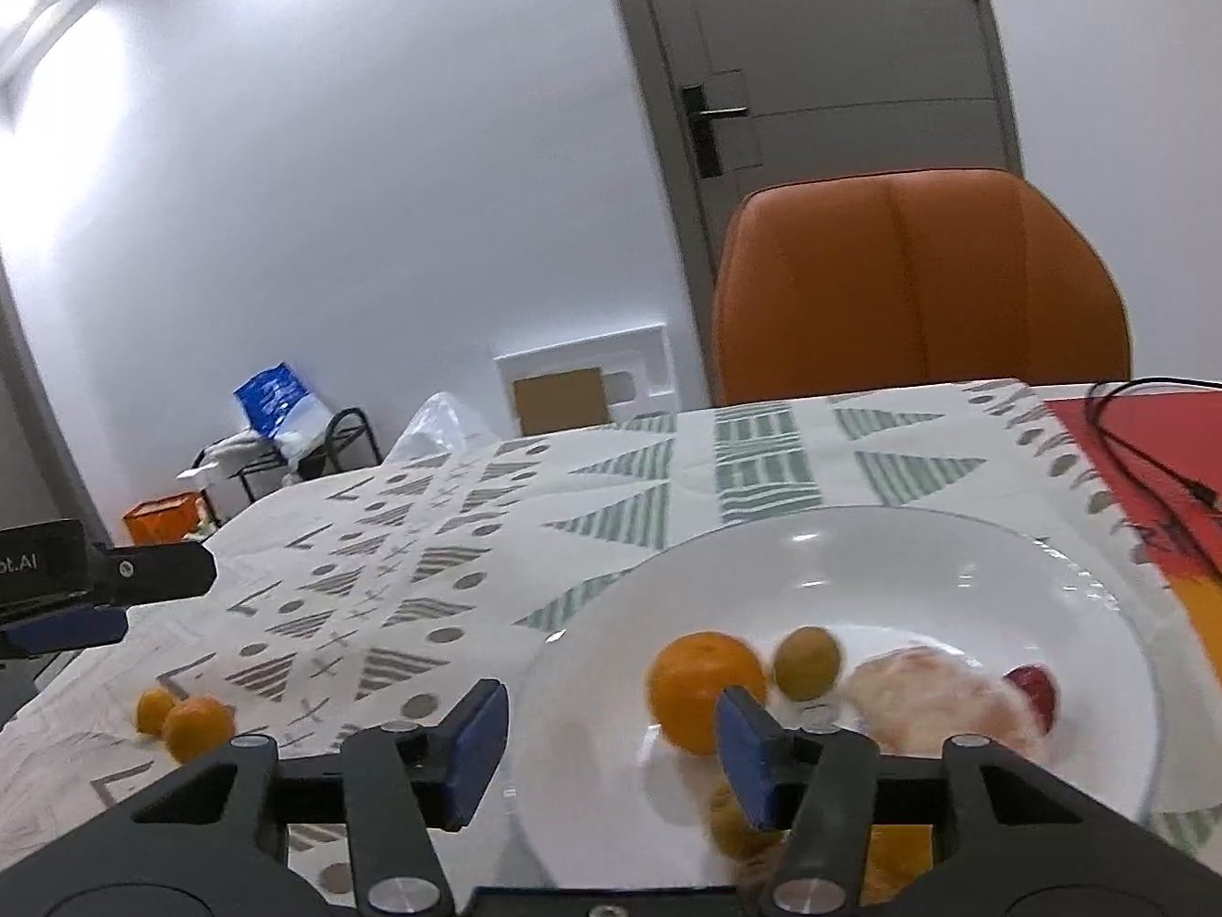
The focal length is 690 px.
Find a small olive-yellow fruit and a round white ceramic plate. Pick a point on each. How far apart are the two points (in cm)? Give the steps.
Small olive-yellow fruit: pixel (808, 663), depth ≈ 22.8 cm
Round white ceramic plate: pixel (941, 560), depth ≈ 24.6 cm
Gap in the image plane ≈ 6.9 cm
Depth gap = 24.6 - 22.8 = 1.8 cm
Total distance = sqrt(gap in the image plane^2 + depth gap^2) = sqrt(6.9^2 + 1.8^2) = 7.1 cm
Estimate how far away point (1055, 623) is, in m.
0.199
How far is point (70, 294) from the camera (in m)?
1.914
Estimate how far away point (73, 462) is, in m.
2.125
